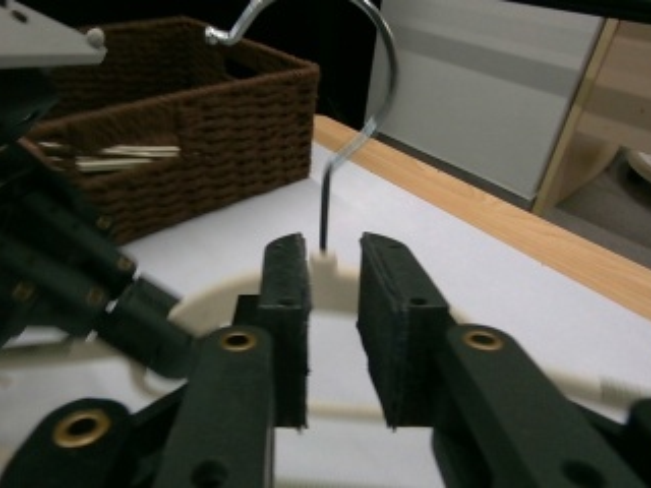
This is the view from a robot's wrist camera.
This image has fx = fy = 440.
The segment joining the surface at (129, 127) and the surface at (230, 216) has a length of 5.1 in.
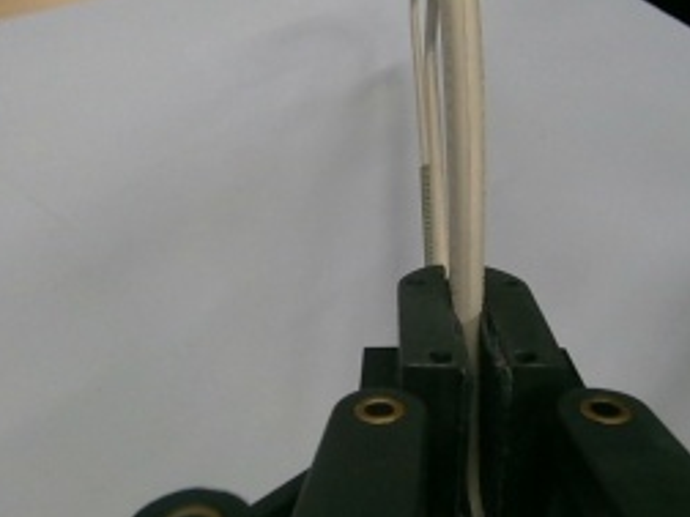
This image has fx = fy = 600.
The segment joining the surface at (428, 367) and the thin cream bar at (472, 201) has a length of 1.0 in.
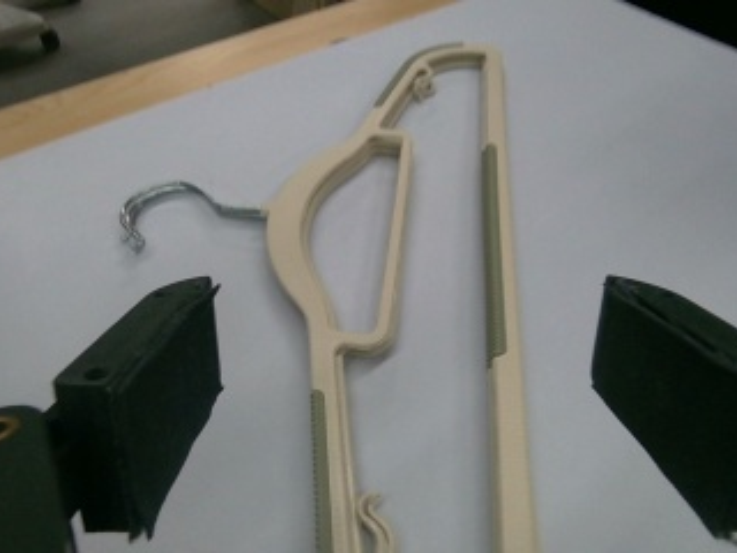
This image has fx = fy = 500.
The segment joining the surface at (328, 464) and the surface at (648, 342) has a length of 5.5 in.
